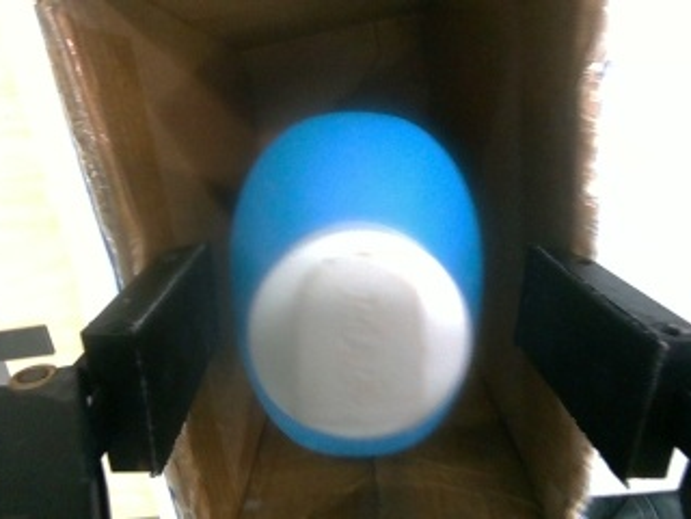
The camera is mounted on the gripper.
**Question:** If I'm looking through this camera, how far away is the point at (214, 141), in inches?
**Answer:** I'd estimate 6.4 inches.

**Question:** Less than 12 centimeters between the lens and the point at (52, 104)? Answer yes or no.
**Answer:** no

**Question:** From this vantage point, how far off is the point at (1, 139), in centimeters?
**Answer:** The camera is 26.7 centimeters from the point at (1, 139).

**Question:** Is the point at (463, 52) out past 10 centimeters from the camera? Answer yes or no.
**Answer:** yes

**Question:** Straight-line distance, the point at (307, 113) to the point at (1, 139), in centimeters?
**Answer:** Looks like 18.8 centimeters.

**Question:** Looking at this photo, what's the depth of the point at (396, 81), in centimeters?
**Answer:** Maybe 23.3 centimeters.

